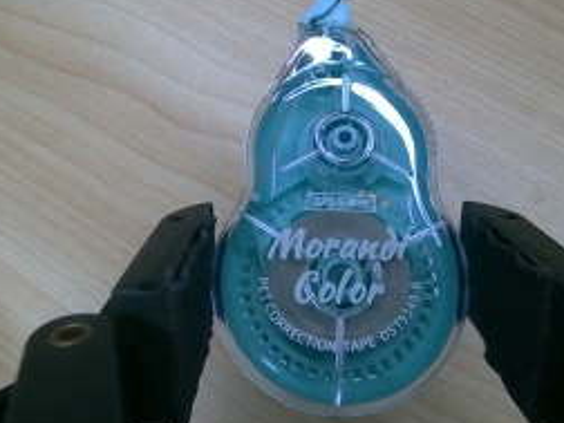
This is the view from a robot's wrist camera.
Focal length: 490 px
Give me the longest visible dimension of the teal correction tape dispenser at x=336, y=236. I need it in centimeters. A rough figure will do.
6 centimetres
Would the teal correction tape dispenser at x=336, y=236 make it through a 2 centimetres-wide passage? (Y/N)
N
